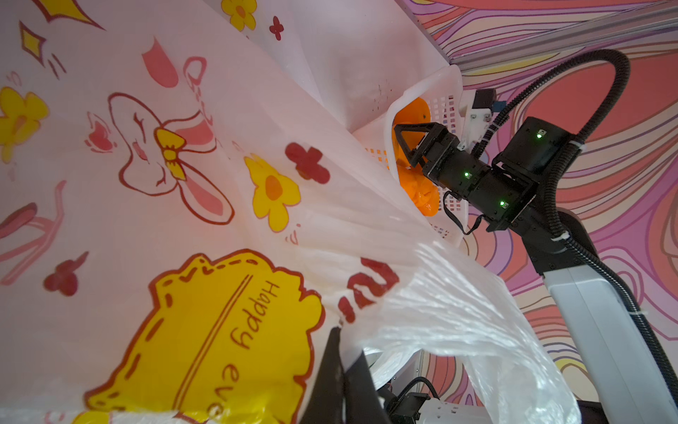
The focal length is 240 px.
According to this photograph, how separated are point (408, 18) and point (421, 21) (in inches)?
3.50

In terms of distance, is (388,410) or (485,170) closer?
(485,170)

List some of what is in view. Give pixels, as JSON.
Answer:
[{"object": "bag", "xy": [183, 183]}]

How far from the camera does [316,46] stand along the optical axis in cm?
33.0

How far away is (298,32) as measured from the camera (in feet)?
1.007

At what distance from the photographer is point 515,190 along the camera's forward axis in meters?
0.307

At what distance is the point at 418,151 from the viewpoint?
1.182 ft

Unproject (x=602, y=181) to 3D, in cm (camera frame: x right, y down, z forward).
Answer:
(54.6, -5.2, 49.3)

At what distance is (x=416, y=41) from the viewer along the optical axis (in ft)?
1.681

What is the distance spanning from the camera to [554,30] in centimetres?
52.7

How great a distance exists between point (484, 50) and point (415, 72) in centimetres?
25.6

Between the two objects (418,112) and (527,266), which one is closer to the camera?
(418,112)

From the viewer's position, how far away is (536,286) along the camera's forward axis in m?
0.558

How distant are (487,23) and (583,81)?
240 millimetres

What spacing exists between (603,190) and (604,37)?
296 mm

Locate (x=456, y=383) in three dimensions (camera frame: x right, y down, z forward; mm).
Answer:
(336, 474, 685)

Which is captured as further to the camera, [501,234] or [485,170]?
[501,234]

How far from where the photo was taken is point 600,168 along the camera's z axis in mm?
495
